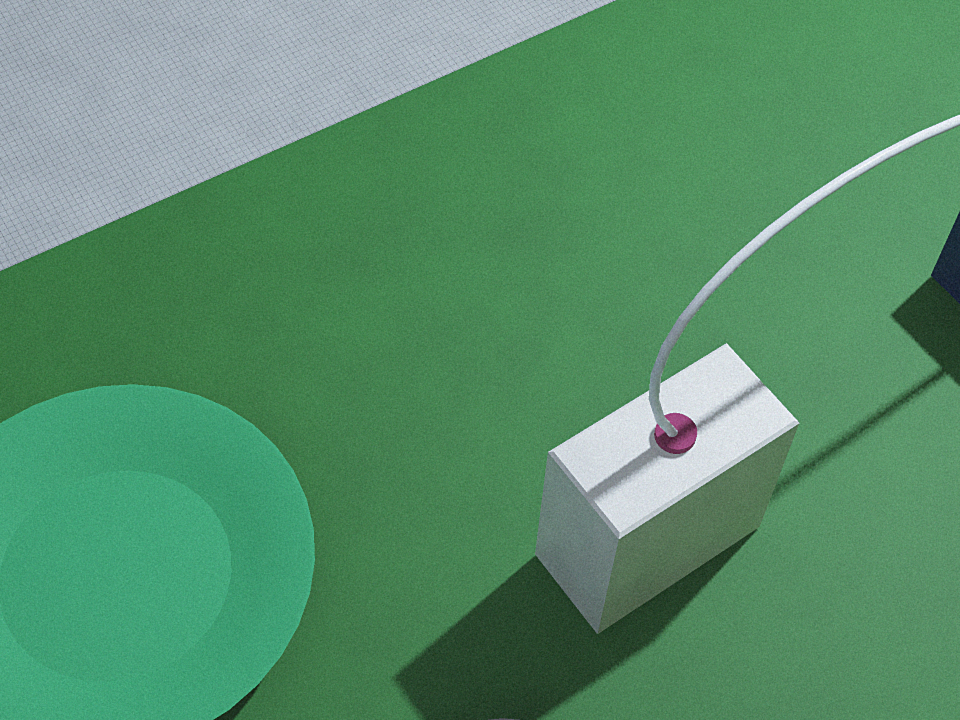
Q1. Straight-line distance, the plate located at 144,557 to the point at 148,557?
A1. 0.002 m.

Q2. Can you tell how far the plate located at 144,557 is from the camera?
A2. 0.937 m.

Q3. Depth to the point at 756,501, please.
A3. 0.917 m.

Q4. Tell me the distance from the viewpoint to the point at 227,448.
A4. 0.964 m.

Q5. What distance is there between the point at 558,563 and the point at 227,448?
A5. 0.209 m.

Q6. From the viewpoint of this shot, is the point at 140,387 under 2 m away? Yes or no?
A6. Yes.

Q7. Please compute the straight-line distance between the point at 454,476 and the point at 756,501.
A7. 0.181 m.

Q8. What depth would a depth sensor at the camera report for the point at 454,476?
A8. 0.975 m.

